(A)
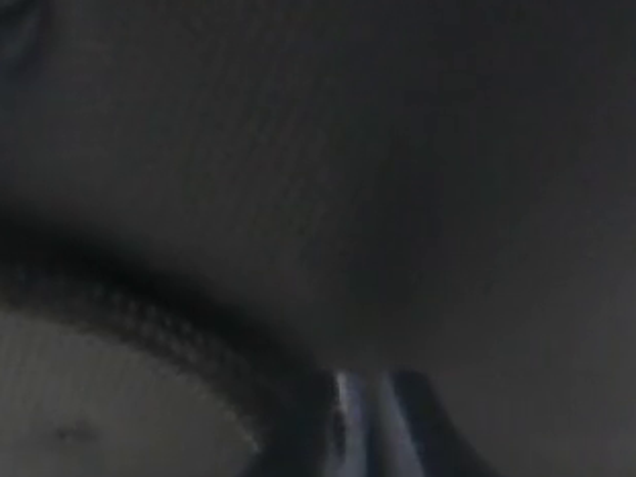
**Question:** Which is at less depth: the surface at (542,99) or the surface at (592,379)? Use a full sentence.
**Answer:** Of the surface at (592,379) and the surface at (542,99), the one nearer the lens is the surface at (542,99).

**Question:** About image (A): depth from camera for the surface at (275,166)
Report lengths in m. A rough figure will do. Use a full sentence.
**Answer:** The surface at (275,166) sits 0.12 m from the camera.

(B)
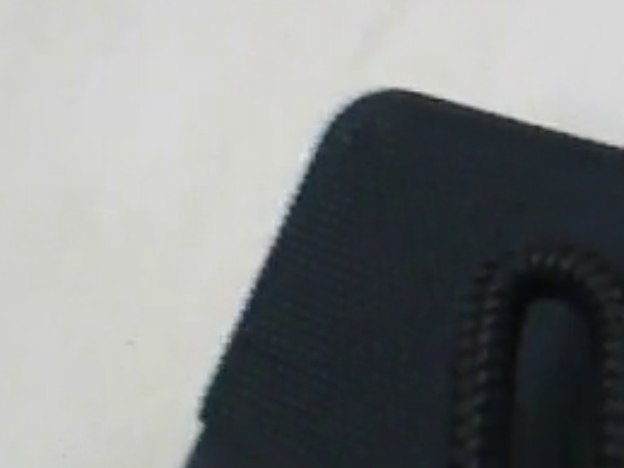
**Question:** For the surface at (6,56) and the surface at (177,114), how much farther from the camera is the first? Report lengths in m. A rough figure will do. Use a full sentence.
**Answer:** The surface at (6,56) is farther from the camera than the surface at (177,114) by 0.05 m.

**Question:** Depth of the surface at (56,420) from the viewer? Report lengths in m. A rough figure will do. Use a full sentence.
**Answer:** The range from the camera to the surface at (56,420) is 0.29 m.

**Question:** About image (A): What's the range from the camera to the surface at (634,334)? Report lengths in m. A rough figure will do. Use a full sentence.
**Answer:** The distance between the lens and the surface at (634,334) is 0.13 m.

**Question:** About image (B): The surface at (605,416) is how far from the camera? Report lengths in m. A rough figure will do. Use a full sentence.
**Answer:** From the lens, the surface at (605,416) is about 0.14 m away.

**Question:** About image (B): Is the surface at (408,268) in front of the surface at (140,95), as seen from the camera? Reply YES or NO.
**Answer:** YES

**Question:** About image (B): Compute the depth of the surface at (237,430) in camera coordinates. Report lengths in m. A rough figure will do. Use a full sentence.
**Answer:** Judging by eye, the surface at (237,430) is 0.18 m from the camera.

